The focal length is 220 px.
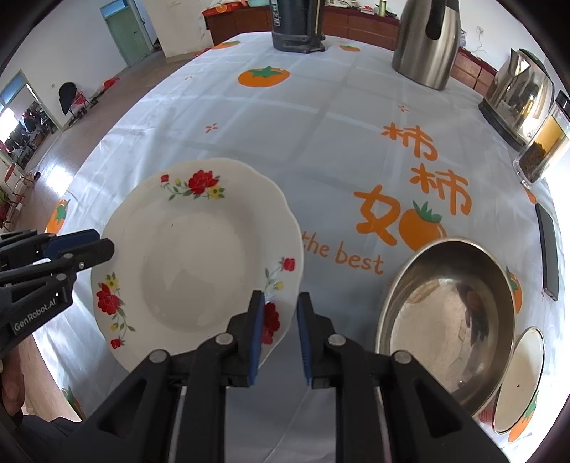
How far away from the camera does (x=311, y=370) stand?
0.219 ft

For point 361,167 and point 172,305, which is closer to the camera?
point 172,305

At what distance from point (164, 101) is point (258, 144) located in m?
0.262

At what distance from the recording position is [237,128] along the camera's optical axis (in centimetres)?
24.0

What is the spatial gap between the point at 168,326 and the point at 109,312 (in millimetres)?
54

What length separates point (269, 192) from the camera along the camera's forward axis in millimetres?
147

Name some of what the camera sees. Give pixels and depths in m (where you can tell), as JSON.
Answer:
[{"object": "steel bowl", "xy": [449, 316], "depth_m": 0.130}, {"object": "dark phone", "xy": [549, 249]}, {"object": "small round dish", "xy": [520, 377]}]

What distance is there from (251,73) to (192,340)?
0.412m

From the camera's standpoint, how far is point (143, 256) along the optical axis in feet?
0.538

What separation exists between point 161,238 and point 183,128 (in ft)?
0.603

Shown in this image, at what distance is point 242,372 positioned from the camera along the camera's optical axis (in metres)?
0.066

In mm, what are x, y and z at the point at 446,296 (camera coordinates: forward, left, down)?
(124, -125, 39)

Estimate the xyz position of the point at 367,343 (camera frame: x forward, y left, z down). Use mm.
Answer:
(143, -67, 76)

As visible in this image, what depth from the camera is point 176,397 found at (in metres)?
0.060

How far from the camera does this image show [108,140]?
11.45 inches

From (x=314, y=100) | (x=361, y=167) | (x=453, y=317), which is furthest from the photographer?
(x=314, y=100)

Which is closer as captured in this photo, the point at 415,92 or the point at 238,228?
the point at 238,228

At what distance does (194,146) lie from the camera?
236mm
